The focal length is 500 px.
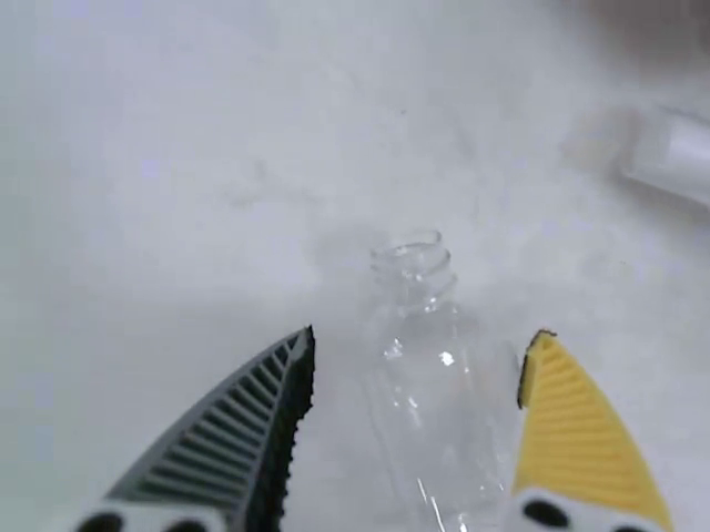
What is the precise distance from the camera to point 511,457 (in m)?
0.173

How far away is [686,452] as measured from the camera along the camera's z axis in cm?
16.7

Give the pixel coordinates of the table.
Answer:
(166, 166)

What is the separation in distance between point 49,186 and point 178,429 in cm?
10.5

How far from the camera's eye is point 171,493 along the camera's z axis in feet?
0.267

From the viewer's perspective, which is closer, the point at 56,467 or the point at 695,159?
the point at 695,159

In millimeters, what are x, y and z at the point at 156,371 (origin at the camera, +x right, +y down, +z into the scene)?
(-69, 35, 175)

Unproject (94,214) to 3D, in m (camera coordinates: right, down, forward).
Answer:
(-0.082, -0.017, 0.158)

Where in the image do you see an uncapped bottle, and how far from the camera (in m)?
[428, 377], 0.165 m

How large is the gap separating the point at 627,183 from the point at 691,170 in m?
0.016

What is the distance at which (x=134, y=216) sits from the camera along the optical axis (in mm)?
156

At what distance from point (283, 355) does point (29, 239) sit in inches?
4.10

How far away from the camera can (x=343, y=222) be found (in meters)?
0.149

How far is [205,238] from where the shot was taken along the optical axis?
15.6 cm

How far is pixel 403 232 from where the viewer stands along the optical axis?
14.9cm

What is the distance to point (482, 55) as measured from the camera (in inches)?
5.17

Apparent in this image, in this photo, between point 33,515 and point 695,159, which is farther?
point 33,515

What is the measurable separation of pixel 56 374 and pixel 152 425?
39mm
